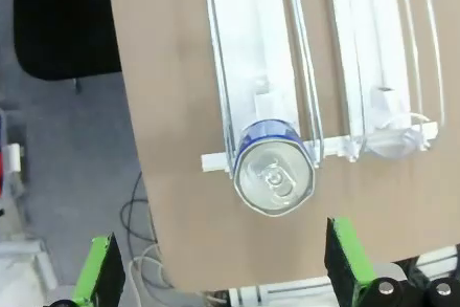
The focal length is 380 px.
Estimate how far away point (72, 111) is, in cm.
134.6
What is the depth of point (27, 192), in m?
1.42
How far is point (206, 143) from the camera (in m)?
0.38
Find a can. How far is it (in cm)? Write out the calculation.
Pixel: (274, 172)
Edge pixels: (234, 186), (307, 149)
Size in the image = √((307 - 234)² + (186 - 149)²) = 82 px
True size ≈ 5.1 cm
Depth = focal length × true size / size in the image = 380 × 5.1 / 82 = 23.6 cm
